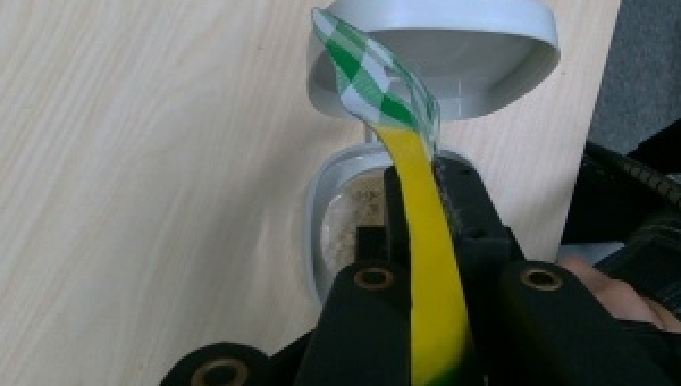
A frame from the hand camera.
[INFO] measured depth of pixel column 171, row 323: 27.5 centimeters
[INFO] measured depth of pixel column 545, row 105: 31.4 centimeters
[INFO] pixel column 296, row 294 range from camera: 28.3 centimeters
